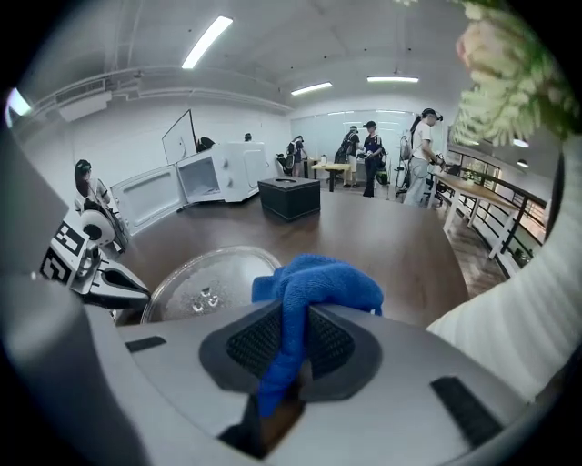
What is the Euclidean distance between point column 315, row 243 and point column 199, row 128, in meters? Number only.
=> 4.249
How far back from the lens is point column 306, row 329, in meters? Number only.
=> 0.094
If I'm looking through this camera, how far away is point column 315, row 243, in meters? Number only.
=> 0.288
What's nearer the camera in this picture, point column 182, row 187 or point column 211, row 297?
=> point column 211, row 297
I want the depth gap: how far behind point column 374, row 256 is point column 199, row 128, in meters? Number only.
=> 2.340
If I drew a straight line from point column 278, row 151 to point column 182, row 187, how long would it be, in meters? Number only.
=> 4.992
